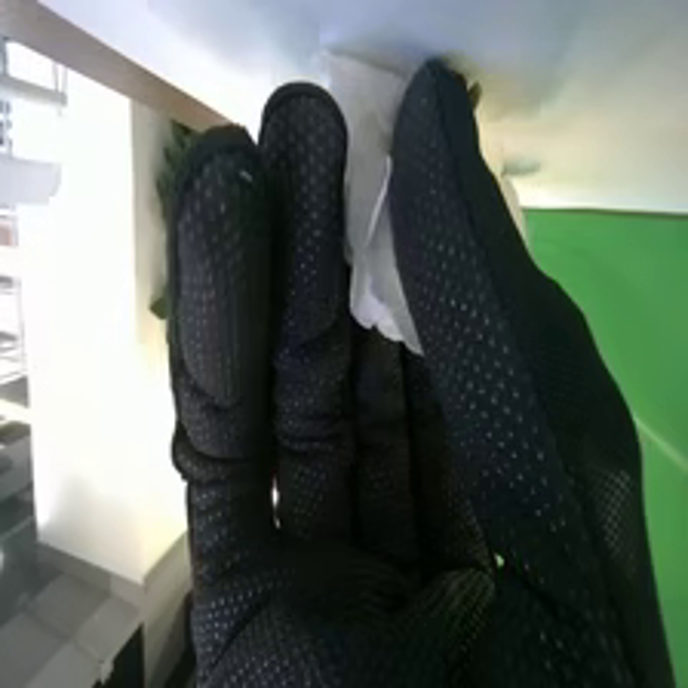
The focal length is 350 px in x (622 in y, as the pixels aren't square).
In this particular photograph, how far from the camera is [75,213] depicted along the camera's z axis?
8.152 feet

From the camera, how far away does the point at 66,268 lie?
2.555m

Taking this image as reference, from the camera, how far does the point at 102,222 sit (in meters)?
2.449

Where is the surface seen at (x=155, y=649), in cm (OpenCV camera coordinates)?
(-158.5, 143.0, 283.6)

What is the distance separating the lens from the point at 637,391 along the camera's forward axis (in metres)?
1.066

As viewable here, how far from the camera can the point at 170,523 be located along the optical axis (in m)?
2.906

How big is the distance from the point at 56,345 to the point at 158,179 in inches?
43.09

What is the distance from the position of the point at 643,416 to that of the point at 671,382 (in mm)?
88

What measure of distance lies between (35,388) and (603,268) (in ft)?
12.129

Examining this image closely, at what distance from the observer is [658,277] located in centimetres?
102.4

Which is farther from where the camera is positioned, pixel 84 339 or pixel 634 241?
pixel 84 339

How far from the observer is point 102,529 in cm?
273.4

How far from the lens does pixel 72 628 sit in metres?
2.610

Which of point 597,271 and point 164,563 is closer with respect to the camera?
point 597,271

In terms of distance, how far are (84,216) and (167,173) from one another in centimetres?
58.5

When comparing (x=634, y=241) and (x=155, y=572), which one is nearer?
(x=634, y=241)

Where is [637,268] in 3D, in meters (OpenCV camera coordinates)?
(0.877, -0.124, 1.040)

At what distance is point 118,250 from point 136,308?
0.261 meters

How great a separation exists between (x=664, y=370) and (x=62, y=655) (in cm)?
355.2

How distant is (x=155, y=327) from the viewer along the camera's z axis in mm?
2619

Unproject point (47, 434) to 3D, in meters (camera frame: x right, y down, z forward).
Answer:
(-2.402, 0.420, 2.755)
